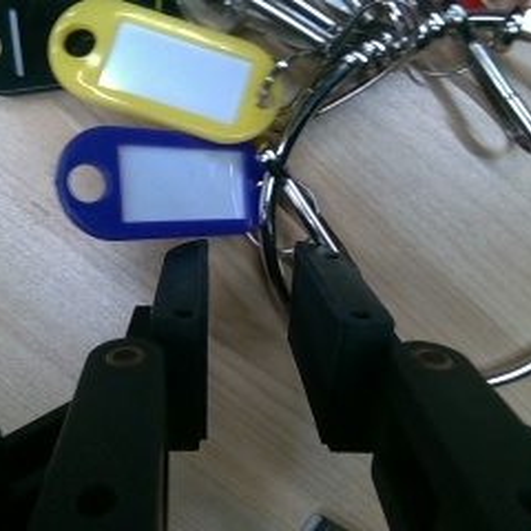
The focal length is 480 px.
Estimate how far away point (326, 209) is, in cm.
11.4
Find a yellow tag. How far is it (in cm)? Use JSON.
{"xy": [144, 63], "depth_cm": 10.1}
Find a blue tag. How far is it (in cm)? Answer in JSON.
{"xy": [151, 182], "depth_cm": 10.8}
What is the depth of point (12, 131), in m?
0.109
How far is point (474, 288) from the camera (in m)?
0.118
